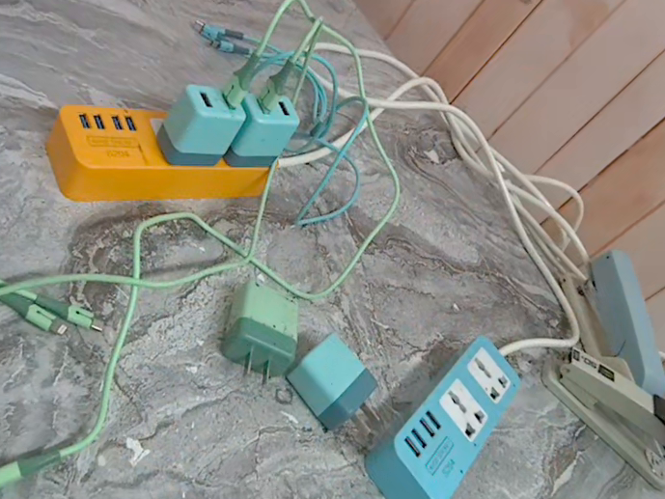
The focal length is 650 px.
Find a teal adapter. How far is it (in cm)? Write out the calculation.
Pixel: (327, 377)
Edges: (308, 353), (356, 411)
Size in the image = sqrt((356 - 308)^2 + (411 - 353)^2) = 75 px
Real size: about 4.4 cm
Depth = focal length * real size / size in the image = 650 * 4.4 / 75 = 38.1 cm
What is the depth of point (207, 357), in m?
0.392
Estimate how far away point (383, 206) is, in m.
0.579
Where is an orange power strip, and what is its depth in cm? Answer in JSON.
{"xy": [102, 144], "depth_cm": 39.7}
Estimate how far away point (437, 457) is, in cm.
40.8
